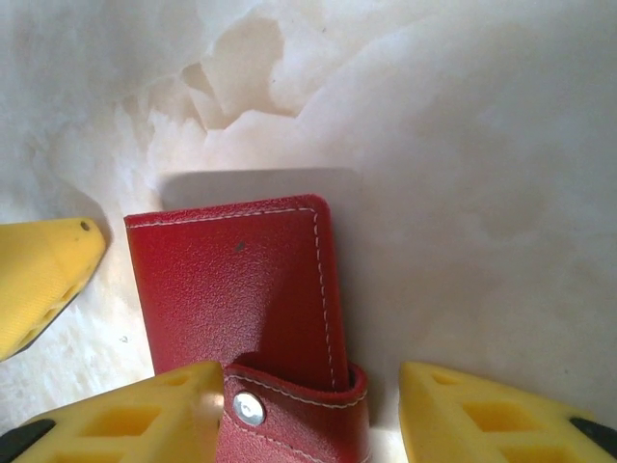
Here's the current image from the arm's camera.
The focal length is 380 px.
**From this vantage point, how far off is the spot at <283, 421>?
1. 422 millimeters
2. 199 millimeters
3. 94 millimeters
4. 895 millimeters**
3. 94 millimeters

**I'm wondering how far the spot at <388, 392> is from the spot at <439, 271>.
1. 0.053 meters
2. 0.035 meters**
2. 0.035 meters

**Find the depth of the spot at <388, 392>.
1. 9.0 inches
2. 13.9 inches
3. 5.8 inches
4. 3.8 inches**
4. 3.8 inches

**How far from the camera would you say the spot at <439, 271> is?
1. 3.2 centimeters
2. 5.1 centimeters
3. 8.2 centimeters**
3. 8.2 centimeters

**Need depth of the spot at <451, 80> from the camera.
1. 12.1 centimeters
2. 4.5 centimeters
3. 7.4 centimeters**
3. 7.4 centimeters

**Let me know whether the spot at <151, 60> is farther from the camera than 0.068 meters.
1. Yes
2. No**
1. Yes

